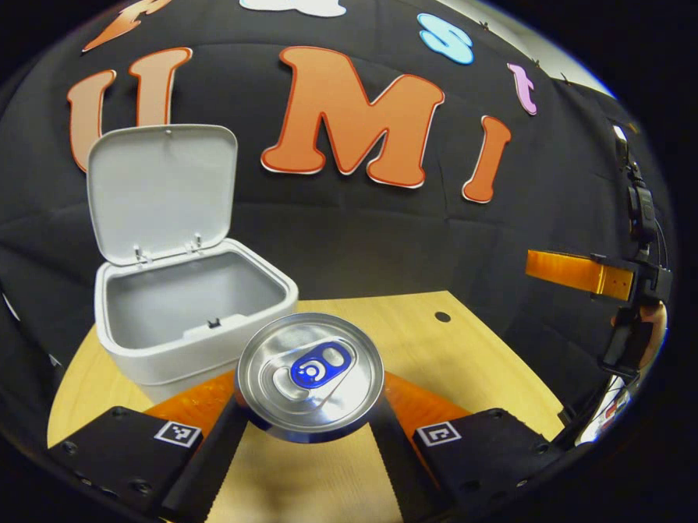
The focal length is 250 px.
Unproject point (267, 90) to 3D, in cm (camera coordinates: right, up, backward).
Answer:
(-11.7, 33.0, -31.1)

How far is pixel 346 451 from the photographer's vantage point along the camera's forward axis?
0.24 metres

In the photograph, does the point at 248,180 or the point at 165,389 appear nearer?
the point at 165,389

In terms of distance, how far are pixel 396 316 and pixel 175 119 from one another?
2.109 feet

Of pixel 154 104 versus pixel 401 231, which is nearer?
pixel 154 104

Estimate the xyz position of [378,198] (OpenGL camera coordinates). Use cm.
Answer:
(6.6, 15.1, -51.5)

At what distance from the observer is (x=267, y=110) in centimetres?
33.2

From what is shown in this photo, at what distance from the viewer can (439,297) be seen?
0.70 meters

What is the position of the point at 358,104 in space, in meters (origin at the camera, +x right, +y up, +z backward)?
(0.033, 0.323, -0.374)

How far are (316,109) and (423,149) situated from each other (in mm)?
242

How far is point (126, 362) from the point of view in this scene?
118 mm

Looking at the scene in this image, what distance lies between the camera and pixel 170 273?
296 millimetres

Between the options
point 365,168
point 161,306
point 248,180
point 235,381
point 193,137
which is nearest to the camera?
point 235,381

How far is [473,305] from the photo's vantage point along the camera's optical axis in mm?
899

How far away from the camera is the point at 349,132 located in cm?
39.9

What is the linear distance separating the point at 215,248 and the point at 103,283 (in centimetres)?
17.9

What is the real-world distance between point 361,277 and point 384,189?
0.26 metres

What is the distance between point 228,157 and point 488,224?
73.2 cm

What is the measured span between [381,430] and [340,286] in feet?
1.77

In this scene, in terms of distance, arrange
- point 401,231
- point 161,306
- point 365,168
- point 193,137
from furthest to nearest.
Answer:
1. point 401,231
2. point 365,168
3. point 161,306
4. point 193,137

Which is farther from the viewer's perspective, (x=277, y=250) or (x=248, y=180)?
(x=277, y=250)

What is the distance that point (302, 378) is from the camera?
0.325 ft

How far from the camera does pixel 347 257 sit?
582 millimetres
